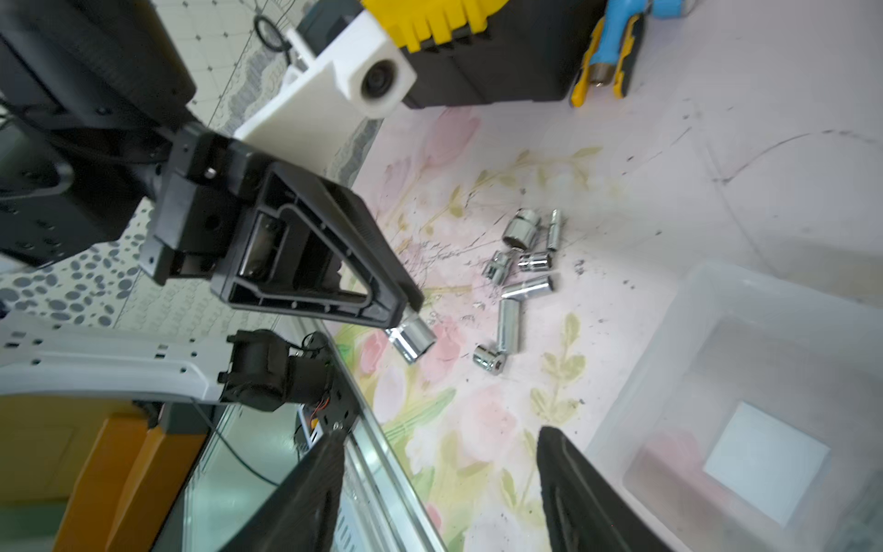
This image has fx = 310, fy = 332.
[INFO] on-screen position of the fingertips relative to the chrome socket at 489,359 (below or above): below
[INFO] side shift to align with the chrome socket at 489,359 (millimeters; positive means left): -48
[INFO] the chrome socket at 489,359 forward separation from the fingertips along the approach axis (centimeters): 16.6
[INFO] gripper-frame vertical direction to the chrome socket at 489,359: down
